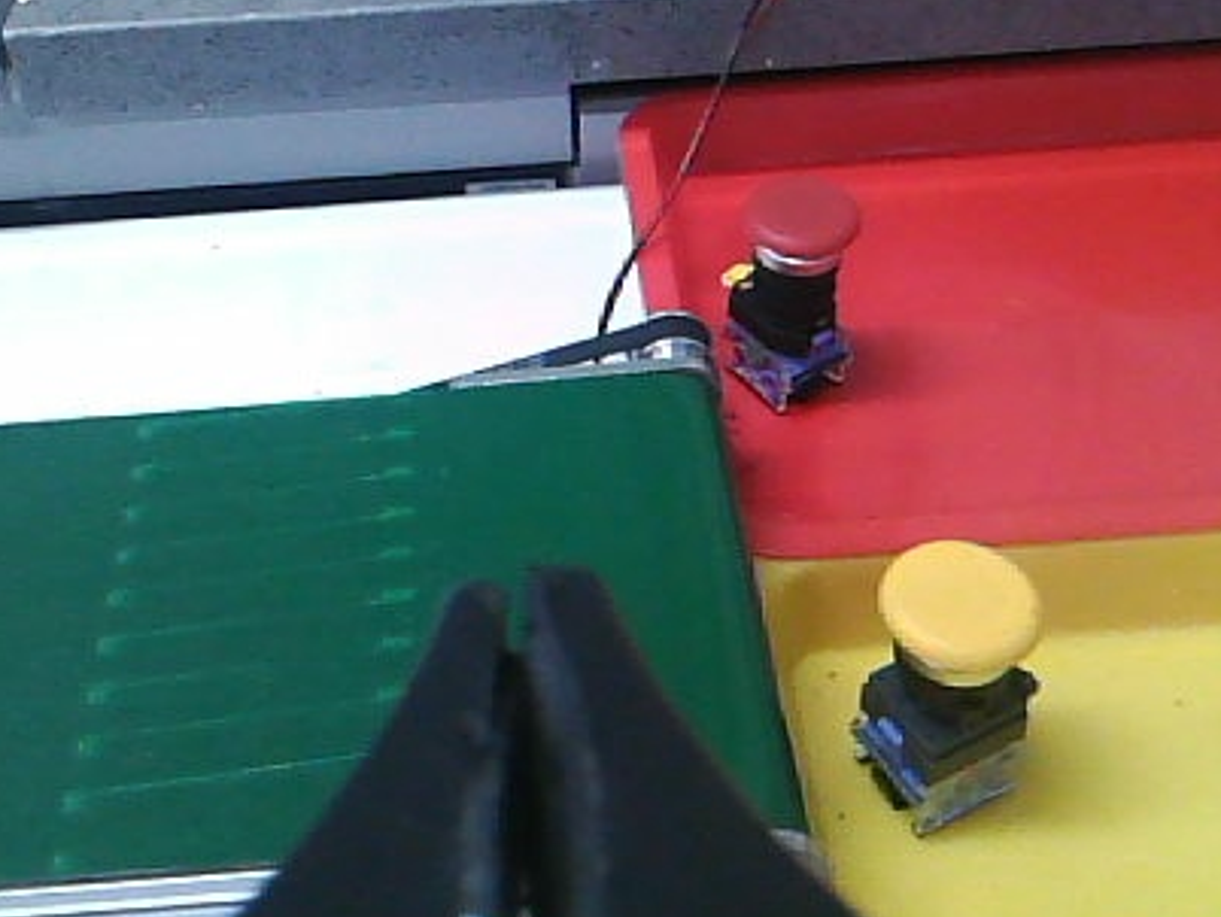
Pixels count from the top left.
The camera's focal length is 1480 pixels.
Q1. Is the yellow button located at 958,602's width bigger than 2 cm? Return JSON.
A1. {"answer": true}

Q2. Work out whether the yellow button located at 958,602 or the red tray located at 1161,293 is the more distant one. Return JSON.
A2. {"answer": "red tray"}

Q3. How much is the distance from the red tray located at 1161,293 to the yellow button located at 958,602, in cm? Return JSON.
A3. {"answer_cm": 24.2}

